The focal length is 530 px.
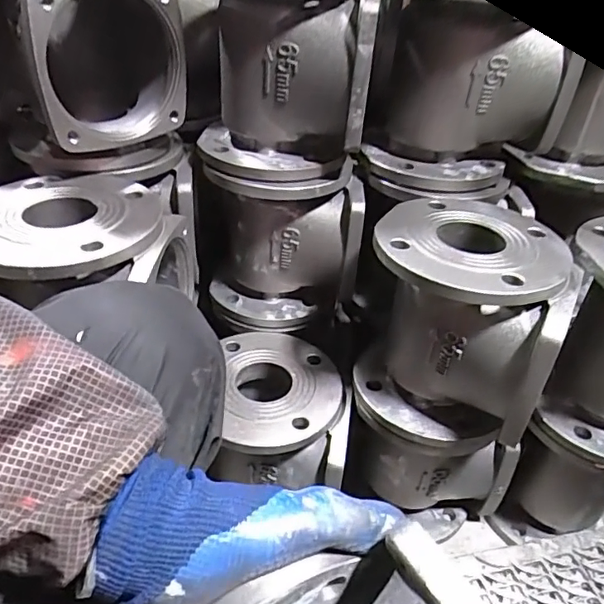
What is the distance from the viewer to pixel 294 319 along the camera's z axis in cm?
68.5

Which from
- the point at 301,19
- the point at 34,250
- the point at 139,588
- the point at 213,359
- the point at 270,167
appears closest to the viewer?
the point at 139,588

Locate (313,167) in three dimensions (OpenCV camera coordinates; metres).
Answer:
(0.013, -0.146, 0.571)

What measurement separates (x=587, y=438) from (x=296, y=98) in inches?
18.06

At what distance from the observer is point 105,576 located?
226mm

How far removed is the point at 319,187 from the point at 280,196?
0.05 meters

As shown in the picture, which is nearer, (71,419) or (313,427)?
(71,419)

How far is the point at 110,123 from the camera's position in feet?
1.77

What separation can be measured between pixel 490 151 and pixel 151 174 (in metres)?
0.39

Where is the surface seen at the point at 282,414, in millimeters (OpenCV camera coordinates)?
(-21, 122, 567)

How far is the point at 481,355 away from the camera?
47.4cm

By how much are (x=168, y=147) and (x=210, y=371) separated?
0.36 m

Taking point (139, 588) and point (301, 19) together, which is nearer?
point (139, 588)

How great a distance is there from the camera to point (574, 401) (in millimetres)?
565

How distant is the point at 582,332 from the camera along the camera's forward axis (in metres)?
0.56

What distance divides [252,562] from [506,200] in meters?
0.51

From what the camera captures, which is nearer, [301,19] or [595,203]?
[301,19]

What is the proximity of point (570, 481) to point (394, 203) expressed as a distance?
0.39 meters

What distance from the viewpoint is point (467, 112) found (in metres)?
0.56

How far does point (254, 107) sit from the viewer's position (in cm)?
54.6

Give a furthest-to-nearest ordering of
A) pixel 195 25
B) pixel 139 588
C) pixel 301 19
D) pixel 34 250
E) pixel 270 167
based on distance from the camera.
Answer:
pixel 195 25 > pixel 270 167 > pixel 301 19 > pixel 34 250 > pixel 139 588

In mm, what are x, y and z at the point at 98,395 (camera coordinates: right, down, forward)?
(-96, 44, 249)

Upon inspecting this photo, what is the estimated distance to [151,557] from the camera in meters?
0.23
